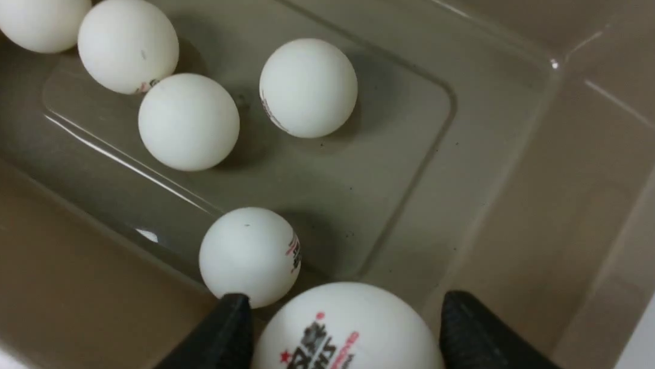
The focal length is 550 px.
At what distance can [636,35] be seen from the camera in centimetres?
18.7

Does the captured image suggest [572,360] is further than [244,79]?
No

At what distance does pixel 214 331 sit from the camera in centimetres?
9.6

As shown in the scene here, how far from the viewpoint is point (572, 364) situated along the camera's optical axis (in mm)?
137

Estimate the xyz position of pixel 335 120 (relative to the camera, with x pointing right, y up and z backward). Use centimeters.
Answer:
(0.3, 2.5, -21.2)

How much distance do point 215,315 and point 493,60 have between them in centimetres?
17.8

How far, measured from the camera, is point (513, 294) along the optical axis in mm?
176

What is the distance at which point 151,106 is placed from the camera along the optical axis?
0.21 metres

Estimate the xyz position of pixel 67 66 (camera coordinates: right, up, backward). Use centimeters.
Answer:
(-12.1, 5.5, -25.5)

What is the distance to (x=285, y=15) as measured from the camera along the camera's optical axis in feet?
0.81

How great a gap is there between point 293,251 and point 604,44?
140mm

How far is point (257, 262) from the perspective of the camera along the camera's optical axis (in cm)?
19.5

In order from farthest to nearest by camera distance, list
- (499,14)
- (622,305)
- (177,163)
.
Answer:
1. (499,14)
2. (177,163)
3. (622,305)

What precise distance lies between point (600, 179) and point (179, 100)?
14.7 centimetres

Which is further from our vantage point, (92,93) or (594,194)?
(92,93)

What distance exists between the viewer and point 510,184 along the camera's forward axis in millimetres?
219

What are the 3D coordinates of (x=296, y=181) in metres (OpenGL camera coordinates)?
(-0.013, 0.001, -0.236)

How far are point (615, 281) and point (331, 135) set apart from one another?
13.2 centimetres

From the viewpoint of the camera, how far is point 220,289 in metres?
0.20

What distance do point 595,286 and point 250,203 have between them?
0.14 metres

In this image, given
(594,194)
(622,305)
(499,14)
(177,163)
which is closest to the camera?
(622,305)

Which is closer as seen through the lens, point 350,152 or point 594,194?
point 594,194

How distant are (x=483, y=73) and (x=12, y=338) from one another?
197 mm
